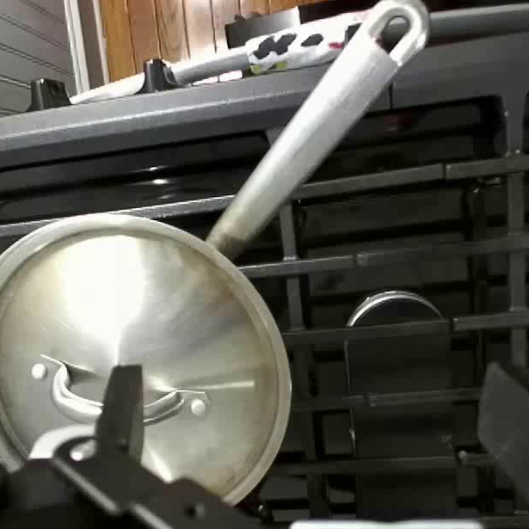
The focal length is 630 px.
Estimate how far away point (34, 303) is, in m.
0.368
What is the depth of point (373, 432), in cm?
47.1
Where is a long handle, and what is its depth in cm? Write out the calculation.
Location: (357, 78)
Opposite edges: (298, 109), (339, 141)
Size in the image = sqrt((339 - 298)^2 + (141 - 109)^2) = 52 px
True size: about 2.6 cm
Depth = focal length * true size / size in the image = 630 * 2.6 / 52 = 31.5 cm
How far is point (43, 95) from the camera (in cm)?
51.7
